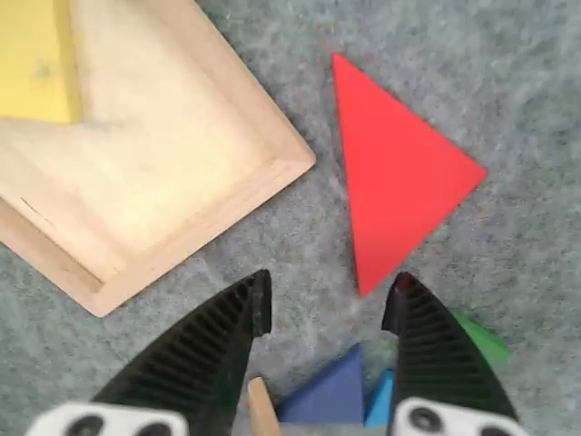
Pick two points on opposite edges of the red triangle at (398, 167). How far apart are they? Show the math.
Actual span ≈ 4.5 cm
Endpoints: (345, 174), (472, 159)
Span in the image = sqrt((472 - 345)^2 + (174 - 159)^2) = 128 px
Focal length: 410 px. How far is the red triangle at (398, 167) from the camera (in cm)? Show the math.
Distance = focal length * actual span / span in the image = 410 * 4.5 / 128 = 14.4 cm
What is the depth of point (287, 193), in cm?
15.9
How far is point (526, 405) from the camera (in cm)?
21.1
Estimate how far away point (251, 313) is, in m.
0.110
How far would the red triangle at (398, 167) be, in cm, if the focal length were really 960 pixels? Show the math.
Distance = focal length * actual span / span in the image = 960 * 4.5 / 128 = 33.8 cm
